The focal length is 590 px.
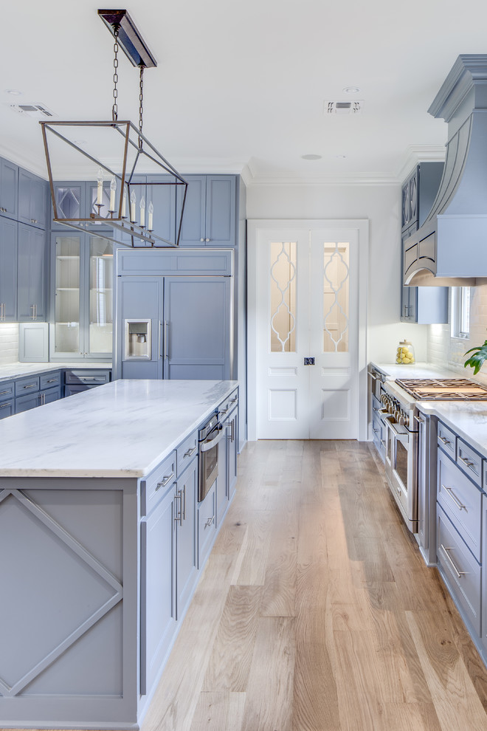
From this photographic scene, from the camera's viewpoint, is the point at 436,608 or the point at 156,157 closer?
the point at 436,608

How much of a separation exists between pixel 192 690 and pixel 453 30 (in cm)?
327

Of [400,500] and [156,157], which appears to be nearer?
[400,500]

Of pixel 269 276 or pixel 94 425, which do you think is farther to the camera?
pixel 269 276

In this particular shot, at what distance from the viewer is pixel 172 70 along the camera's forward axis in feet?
11.7

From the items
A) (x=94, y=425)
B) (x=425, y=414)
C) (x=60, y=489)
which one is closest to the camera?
(x=60, y=489)

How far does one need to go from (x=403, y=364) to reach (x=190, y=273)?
2262mm

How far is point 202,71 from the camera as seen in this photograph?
3.59 metres

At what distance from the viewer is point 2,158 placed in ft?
16.9

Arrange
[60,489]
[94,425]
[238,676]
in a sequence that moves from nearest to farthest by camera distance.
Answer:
[60,489] < [238,676] < [94,425]

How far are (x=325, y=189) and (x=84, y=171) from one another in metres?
2.50

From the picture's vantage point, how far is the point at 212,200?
5625mm

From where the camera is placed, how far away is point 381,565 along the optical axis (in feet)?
10.6

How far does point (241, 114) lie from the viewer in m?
4.36

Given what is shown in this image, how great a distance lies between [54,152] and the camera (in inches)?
215

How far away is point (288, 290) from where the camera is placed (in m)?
6.36

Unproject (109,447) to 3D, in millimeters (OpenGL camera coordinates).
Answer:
(-486, -296, -2148)

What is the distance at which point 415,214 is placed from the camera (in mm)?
5398

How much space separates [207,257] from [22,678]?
13.9ft

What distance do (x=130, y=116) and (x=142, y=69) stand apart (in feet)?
3.76

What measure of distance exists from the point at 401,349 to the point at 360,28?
134 inches

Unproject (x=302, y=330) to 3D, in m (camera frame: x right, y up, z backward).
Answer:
(0.63, 0.38, -6.37)

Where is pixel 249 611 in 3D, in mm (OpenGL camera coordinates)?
(26, -1139, -2738)
